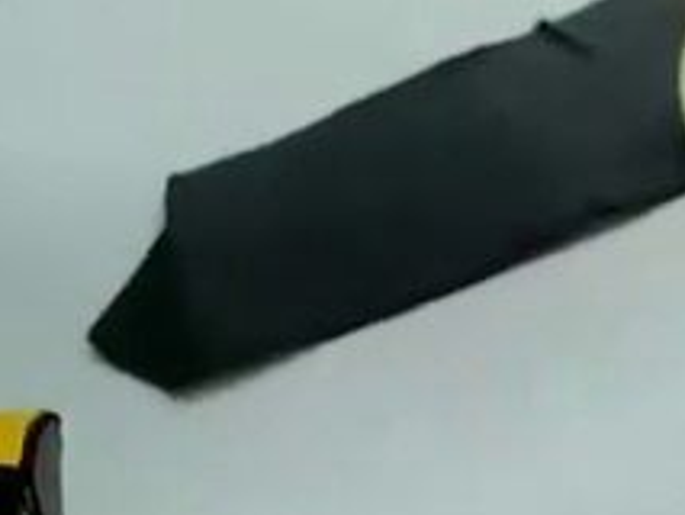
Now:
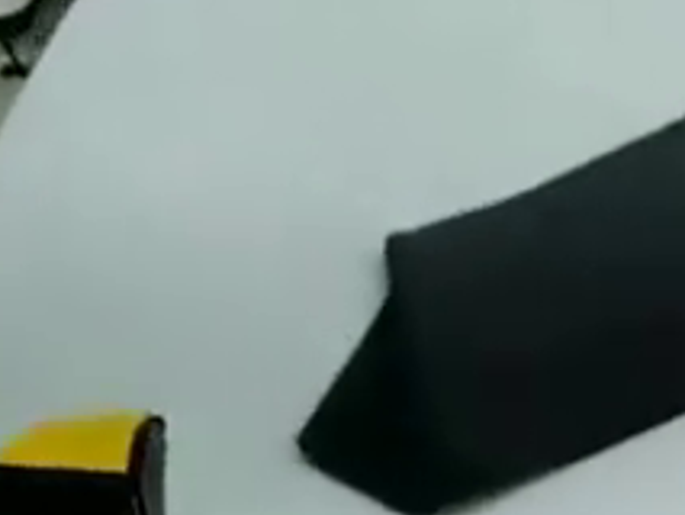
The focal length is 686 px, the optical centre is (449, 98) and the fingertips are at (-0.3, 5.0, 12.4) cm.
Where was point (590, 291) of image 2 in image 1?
[339, 208]
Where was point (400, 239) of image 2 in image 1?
[178, 178]
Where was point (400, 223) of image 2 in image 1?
[181, 166]
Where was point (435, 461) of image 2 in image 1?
[197, 348]
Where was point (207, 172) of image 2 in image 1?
[42, 143]
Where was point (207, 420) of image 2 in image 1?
[28, 335]
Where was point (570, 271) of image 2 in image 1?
[323, 193]
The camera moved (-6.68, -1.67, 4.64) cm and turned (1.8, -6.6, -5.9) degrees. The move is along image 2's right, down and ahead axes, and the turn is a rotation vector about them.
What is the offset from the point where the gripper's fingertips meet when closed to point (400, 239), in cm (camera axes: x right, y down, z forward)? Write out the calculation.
Match in image 1: (178, 178)
Lens distortion: too large to triangulate
Estimated depth: about 23.8 cm
Right of the camera = (x - centre x) * depth / focal length = (400 - 449) * 23.8 / 686 = -1.7 cm
Down from the camera = (y - centre y) * depth / focal length = (239 - 98) * 23.8 / 686 = 4.9 cm
From the fingertips = (right, down, depth) - fingertips = (-1.7, 4.9, 23.8) - (-0.3, 5.0, 12.4) = (-1.4, -0.1, 11.4) cm
Would closing now pinch that exact spot? no
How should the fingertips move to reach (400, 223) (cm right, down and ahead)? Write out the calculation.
Match in image 1: (181, 166)
Lens distortion: too large to triangulate
Estimated depth: about 25.3 cm
Right of the camera = (x - centre x) * depth / focal length = (400 - 449) * 25.3 / 686 = -1.8 cm
Down from the camera = (y - centre y) * depth / focal length = (223 - 98) * 25.3 / 686 = 4.6 cm
From the fingertips = (right, down, depth) - fingertips = (-1.8, 4.6, 25.3) - (-0.3, 5.0, 12.4) = (-1.5, -0.4, 12.9) cm
Would closing now pinch that exact spot? no
